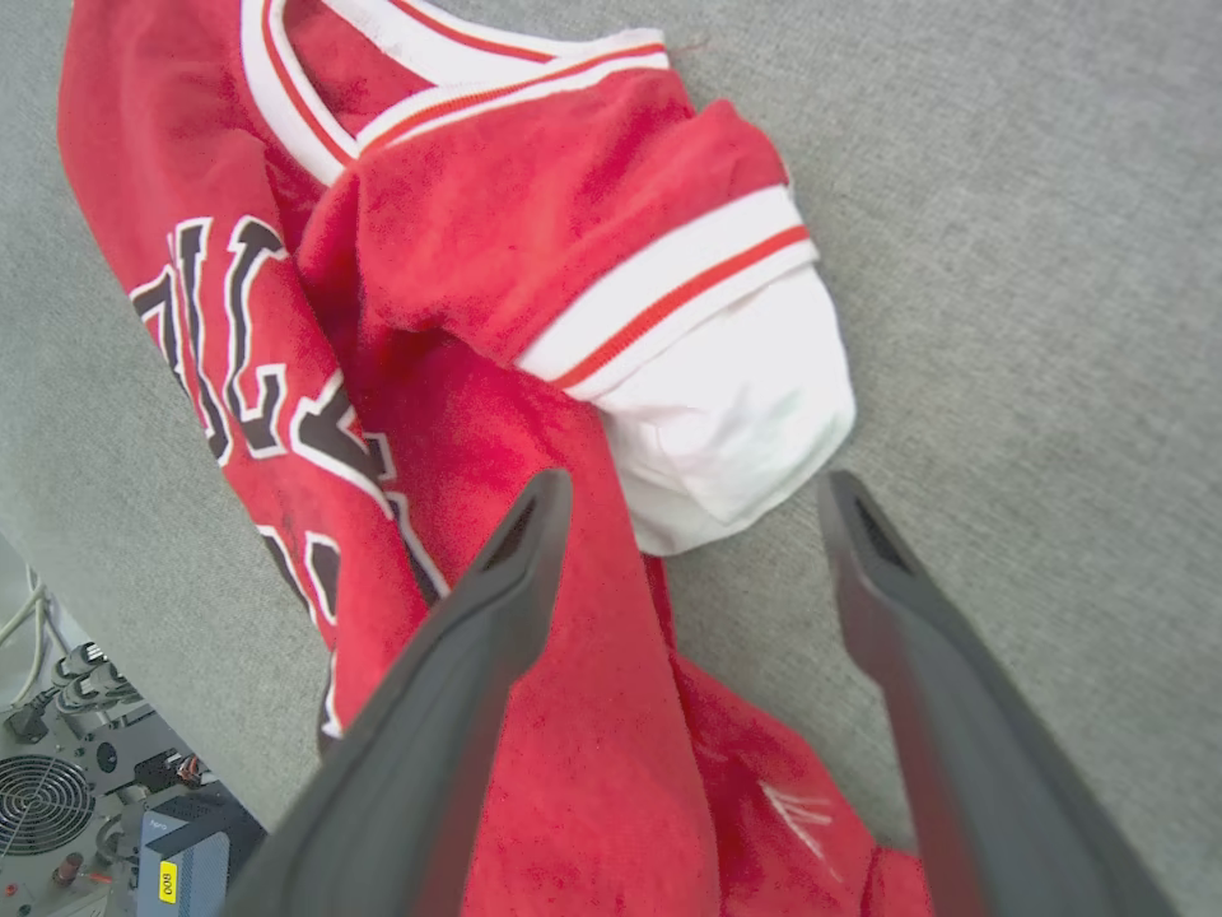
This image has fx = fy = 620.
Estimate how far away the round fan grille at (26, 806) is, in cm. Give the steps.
Physical size ≈ 9.4 cm
Endpoints: (26, 755), (26, 855)
Size in the image = 855 − 755 = 100 px
Distance = focal length × physical size ÷ size in the image = 620 × 9.4 ÷ 100 = 58.3 cm
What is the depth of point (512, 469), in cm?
14.9
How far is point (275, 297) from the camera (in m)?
0.14
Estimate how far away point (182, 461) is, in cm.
21.2
